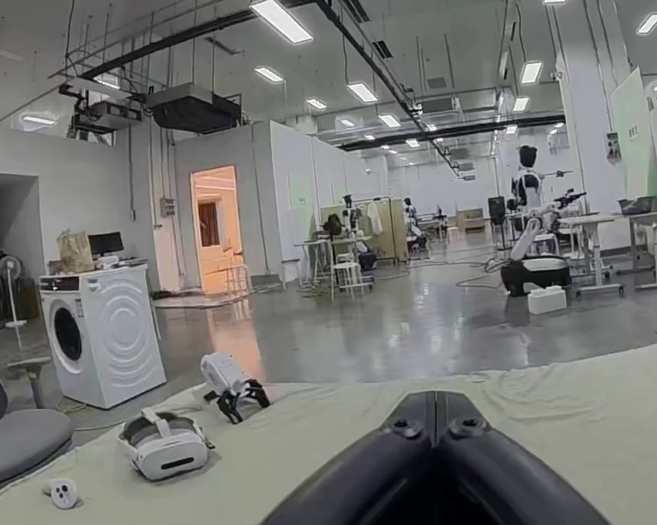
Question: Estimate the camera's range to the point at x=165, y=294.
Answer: 7502 mm.

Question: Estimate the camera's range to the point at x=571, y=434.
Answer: 730 mm.

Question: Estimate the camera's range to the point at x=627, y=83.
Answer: 3326 mm.

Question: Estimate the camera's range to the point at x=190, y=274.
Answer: 7801 mm.

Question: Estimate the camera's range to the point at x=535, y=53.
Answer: 6065 mm.

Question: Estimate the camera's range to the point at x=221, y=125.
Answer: 7564 mm.

